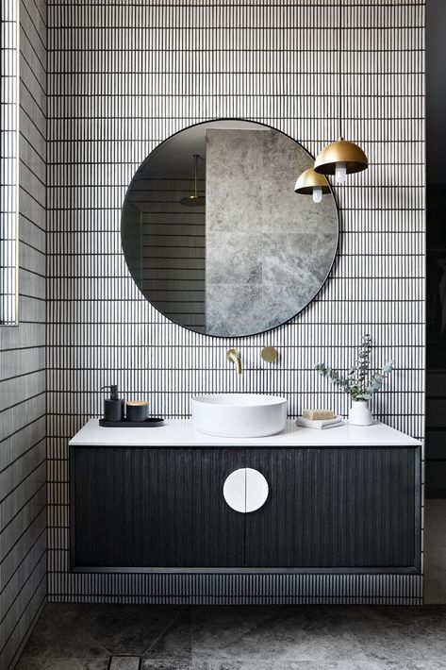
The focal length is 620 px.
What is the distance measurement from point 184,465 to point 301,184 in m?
1.21

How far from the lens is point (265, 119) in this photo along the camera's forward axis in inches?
105

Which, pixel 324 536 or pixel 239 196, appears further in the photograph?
pixel 239 196

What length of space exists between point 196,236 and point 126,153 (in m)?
0.46

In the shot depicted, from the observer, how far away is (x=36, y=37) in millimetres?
2445

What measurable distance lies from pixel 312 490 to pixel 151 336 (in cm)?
95

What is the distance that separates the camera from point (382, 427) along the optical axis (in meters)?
2.50

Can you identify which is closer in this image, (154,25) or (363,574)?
(363,574)

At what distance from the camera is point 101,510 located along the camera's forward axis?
2182mm

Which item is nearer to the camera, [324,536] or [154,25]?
[324,536]

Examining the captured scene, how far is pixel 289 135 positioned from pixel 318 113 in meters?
0.16

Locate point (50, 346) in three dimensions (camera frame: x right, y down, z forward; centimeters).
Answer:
(-74, 5, 266)

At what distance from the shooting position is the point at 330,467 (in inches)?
86.3

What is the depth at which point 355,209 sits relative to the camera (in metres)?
2.67

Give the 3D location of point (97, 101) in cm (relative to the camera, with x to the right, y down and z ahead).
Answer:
(-54, -100, 264)

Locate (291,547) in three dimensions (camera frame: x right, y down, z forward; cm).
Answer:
(24, 76, 220)

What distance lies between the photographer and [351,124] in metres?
2.66

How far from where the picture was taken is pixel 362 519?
2203 mm

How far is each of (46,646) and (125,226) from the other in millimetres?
1672

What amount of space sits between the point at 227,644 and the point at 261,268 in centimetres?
149

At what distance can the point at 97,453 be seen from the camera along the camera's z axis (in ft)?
7.16
